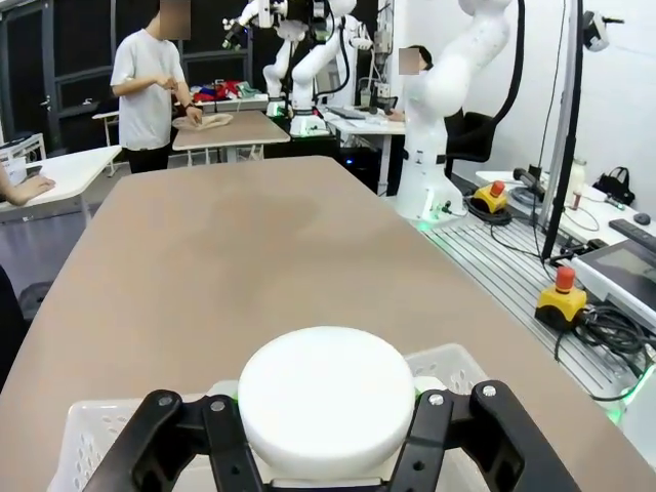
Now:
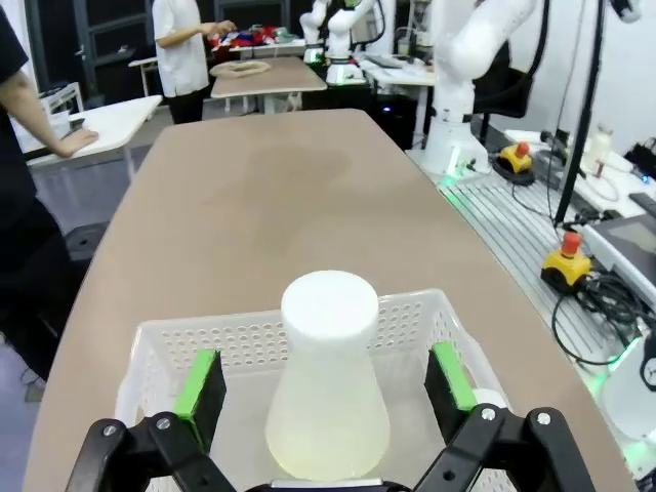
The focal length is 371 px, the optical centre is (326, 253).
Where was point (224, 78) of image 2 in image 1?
[187, 131]
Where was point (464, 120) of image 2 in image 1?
[438, 161]
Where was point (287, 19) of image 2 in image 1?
[249, 74]
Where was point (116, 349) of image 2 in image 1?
[57, 425]
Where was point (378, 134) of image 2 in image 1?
[349, 179]
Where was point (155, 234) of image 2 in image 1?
[105, 289]
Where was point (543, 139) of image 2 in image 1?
[517, 177]
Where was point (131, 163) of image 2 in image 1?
[88, 216]
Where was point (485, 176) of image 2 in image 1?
[461, 219]
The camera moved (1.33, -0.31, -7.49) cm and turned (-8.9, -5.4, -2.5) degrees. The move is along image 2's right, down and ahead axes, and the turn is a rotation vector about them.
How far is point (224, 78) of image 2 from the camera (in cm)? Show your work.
In image 1: (187, 131)
Lens distortion: too large to triangulate
Estimated depth ≈ 202.4 cm
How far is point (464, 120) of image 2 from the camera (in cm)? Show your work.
In image 1: (438, 161)
Lens distortion: too large to triangulate
Estimated depth ≈ 91.3 cm
